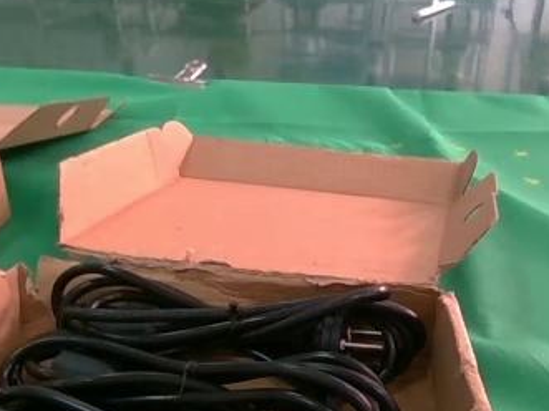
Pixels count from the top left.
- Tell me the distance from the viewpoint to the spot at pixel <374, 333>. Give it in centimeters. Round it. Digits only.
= 33
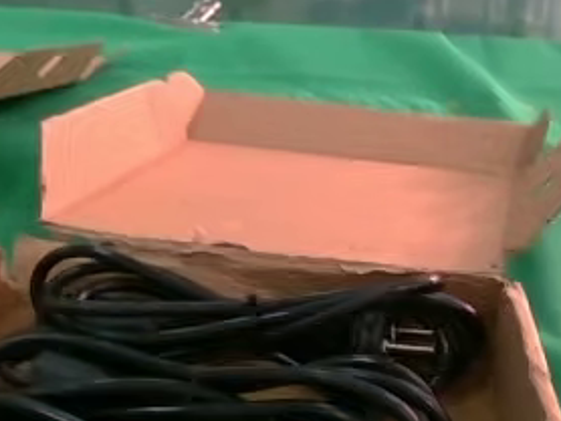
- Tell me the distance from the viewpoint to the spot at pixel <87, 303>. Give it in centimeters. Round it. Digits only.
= 35
